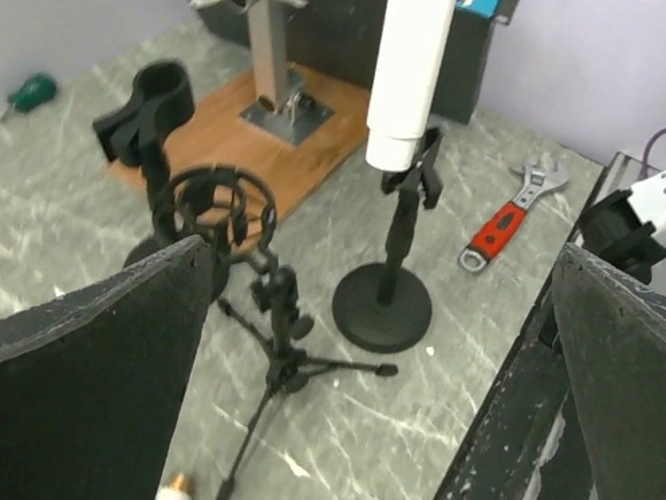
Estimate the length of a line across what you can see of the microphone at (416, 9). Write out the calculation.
Real size ~ 3.1 cm
Edges: (388, 3), (452, 18)
Apparent size = sqrt((452 - 388)**2 + (18 - 3)**2) = 66 px
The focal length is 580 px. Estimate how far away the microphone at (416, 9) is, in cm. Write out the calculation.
Depth = focal length * real size / apparent size = 580 * 3.1 / 66 = 27.2 cm
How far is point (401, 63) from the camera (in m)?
0.283
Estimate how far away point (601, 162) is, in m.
0.936
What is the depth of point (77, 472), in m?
0.088
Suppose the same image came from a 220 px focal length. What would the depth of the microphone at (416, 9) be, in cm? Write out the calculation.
Depth = focal length * real size / apparent size = 220 * 3.1 / 66 = 10.3 cm
